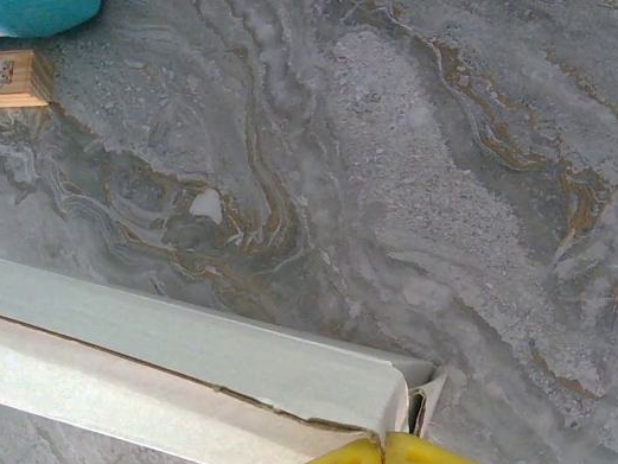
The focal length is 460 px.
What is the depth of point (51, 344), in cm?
13.1
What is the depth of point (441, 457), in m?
0.08
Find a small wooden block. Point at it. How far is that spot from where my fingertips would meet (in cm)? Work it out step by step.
Where the fingertips would meet: at (382, 460), depth ≈ 9.3 cm
Small wooden block: at (24, 71), depth ≈ 28.0 cm
Forward = object depth - fingertip depth = 28.0 - 9.3 = 18.7 cm
Right of the fingertips ≈ -21.6 cm
Down from the fingertips ≈ -16.6 cm
Total distance = √(forward² + right² + down²) = √(18.7² + (-21.6)² + (-16.6)²) = 33.0 cm
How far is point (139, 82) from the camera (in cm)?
27.9
